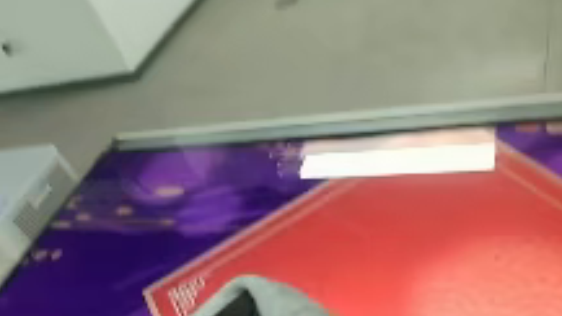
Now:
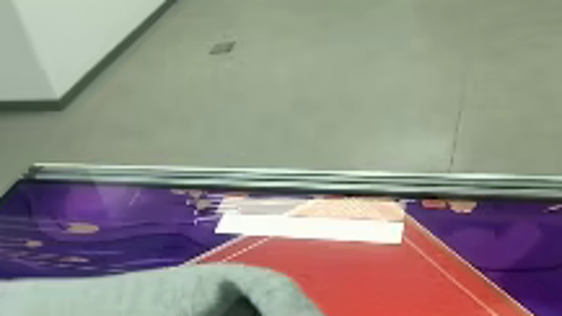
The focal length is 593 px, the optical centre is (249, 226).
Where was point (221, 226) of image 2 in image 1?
[306, 173]
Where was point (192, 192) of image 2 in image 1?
[275, 145]
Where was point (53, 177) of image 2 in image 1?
[135, 147]
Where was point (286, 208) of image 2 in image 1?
[371, 149]
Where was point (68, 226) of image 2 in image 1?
[156, 190]
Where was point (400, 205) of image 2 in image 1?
[490, 133]
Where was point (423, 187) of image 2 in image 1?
[516, 110]
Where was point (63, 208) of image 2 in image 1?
[149, 174]
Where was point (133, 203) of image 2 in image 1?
[215, 162]
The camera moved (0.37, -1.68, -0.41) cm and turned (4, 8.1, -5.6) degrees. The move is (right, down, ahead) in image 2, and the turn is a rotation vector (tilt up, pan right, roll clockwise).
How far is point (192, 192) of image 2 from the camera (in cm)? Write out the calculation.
Same point in image 1: (275, 145)
Lens distortion: small
With the camera's turn undone = (275, 145) rotated by (-4, -8.1, 5.6) degrees = (197, 185)
Parallax in y = 185 - 192 = -7 px, too small to triangulate
Estimated depth ≈ 122.2 cm
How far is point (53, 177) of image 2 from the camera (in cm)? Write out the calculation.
Same point in image 1: (135, 147)
Lens distortion: small
With the camera's turn undone = (135, 147) rotated by (-4, -8.1, 5.6) degrees = (53, 171)
Parallax in y = 171 - 177 = -6 px, too small to triangulate
Estimated depth ≈ 137.0 cm
